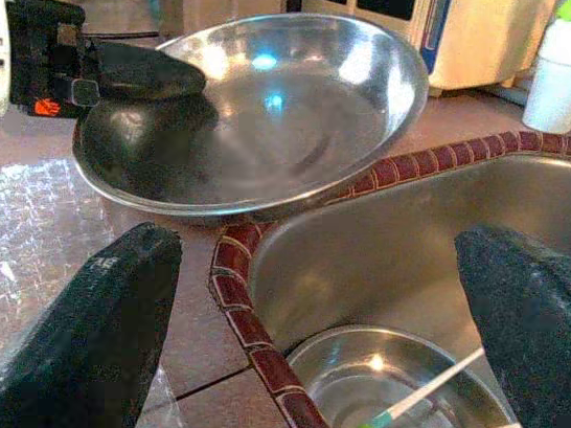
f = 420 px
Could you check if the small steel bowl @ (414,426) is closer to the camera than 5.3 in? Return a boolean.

false

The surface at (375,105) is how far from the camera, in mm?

232 mm

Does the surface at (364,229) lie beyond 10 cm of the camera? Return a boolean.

true

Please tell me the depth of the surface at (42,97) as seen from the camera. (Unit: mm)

210 mm

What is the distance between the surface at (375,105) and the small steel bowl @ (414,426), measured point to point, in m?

0.204 m

